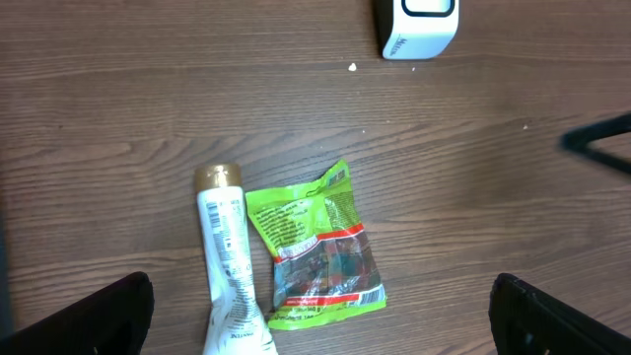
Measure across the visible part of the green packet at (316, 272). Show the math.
Physical size ≈ 15.3 cm
Endpoints: (291, 186), (331, 321)
Size in the image = √((331 - 291)² + (321 - 186)²) = 141 px
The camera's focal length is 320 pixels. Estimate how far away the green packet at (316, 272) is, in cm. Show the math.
Depth = focal length · physical size / size in the image = 320 · 15.3 / 141 = 34.7 cm
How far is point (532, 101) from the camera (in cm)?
47.9
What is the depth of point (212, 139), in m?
0.38
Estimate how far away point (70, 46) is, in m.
0.36
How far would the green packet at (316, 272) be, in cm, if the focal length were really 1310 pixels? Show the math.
Depth = focal length · physical size / size in the image = 1310 · 15.3 / 141 = 142.1 cm
